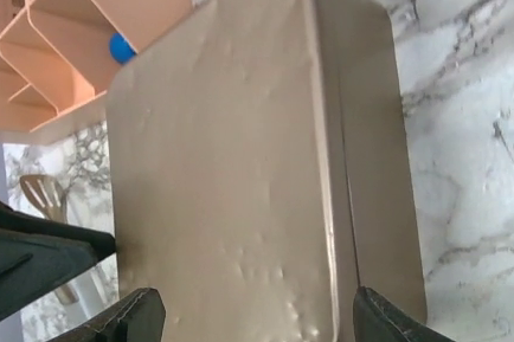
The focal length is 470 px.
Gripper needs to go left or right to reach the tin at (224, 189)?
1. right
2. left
2
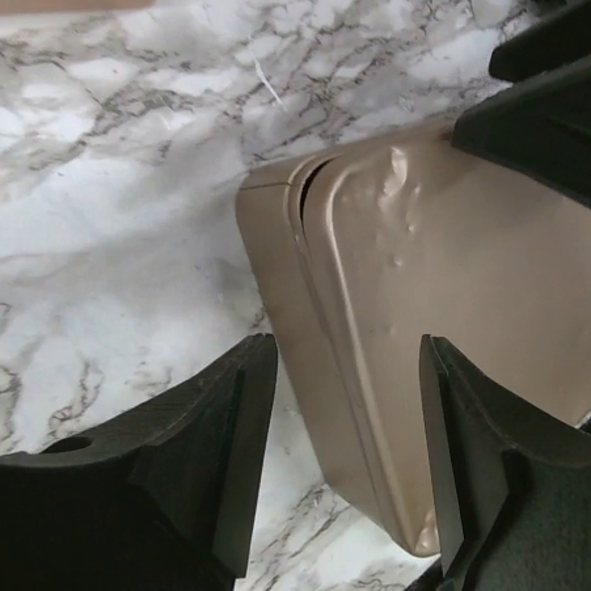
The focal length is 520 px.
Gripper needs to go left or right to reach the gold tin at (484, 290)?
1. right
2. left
1
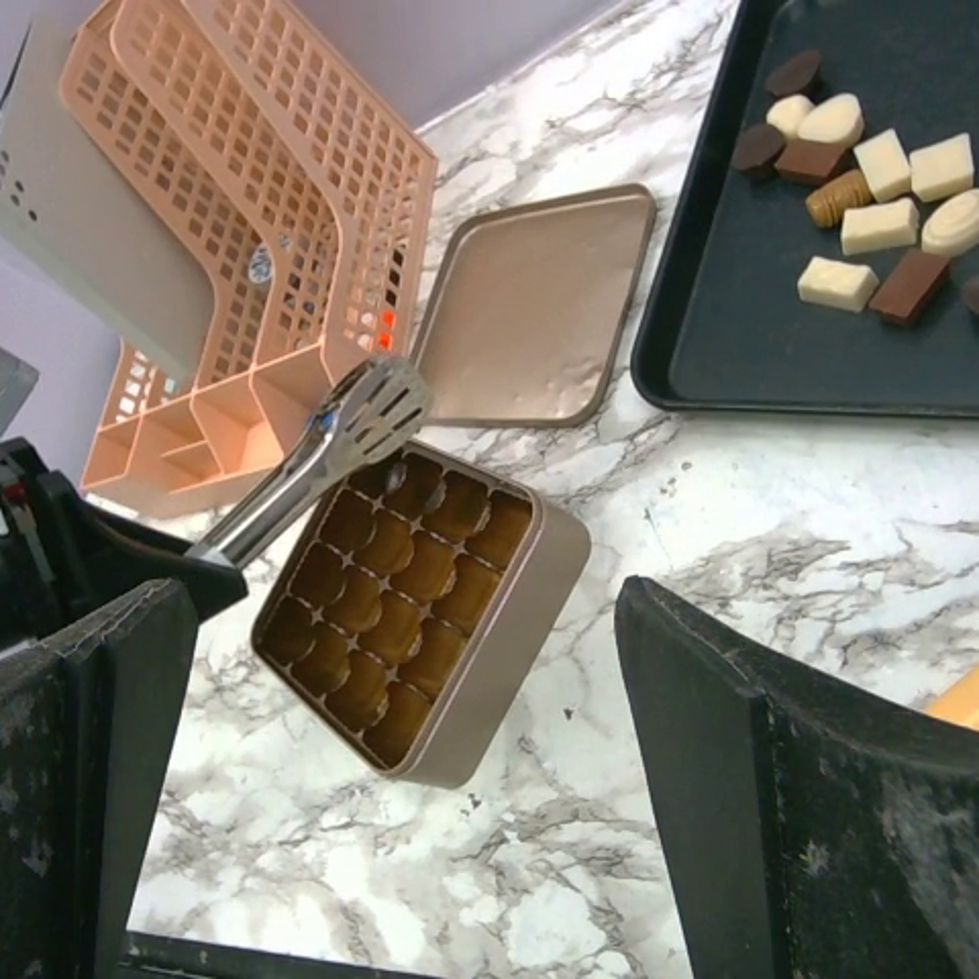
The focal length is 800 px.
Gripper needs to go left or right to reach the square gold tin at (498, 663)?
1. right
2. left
1
